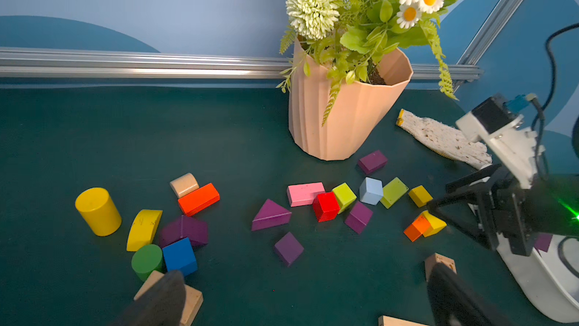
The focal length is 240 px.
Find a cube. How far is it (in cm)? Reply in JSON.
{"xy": [325, 205], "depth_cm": 36.2}
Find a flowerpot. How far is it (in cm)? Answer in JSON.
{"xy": [332, 142], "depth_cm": 41.9}
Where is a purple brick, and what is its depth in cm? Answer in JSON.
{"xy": [189, 228], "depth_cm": 30.5}
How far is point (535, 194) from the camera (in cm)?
24.5
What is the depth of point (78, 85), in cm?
43.5
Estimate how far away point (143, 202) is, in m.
0.334
